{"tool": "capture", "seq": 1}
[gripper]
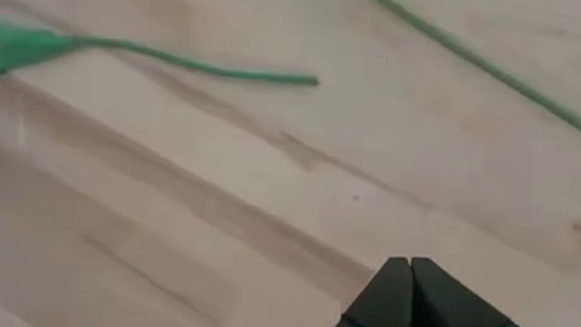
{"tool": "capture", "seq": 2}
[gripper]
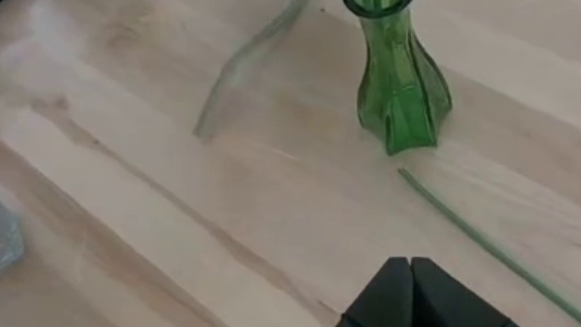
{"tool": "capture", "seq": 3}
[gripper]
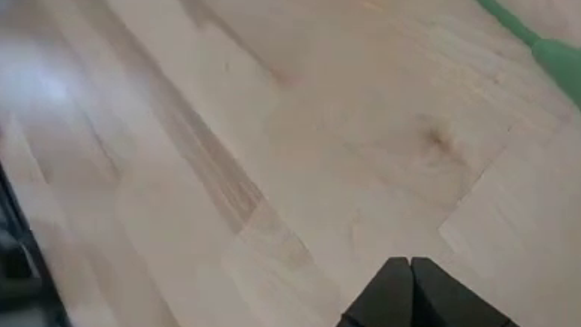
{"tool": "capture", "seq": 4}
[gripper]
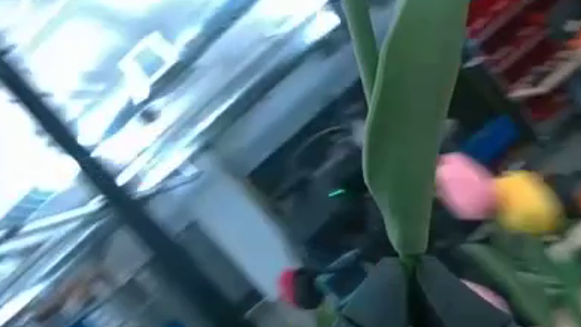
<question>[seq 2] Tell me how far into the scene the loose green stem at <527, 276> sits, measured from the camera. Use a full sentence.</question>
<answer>From where the picture was taken, the loose green stem at <527, 276> is about 10.5 in away.</answer>
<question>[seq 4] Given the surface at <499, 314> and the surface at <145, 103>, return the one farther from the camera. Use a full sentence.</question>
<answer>Checking the surface at <499, 314> against the surface at <145, 103>, the farther from the camera turns out to be the surface at <145, 103>.</answer>
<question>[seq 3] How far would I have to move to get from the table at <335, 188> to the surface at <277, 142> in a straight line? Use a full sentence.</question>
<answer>The segment joining the table at <335, 188> and the surface at <277, 142> has a length of 1.6 in.</answer>
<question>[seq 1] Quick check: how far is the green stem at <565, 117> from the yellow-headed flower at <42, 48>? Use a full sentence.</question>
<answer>The direct distance between the green stem at <565, 117> and the yellow-headed flower at <42, 48> works out to 13.1 in.</answer>
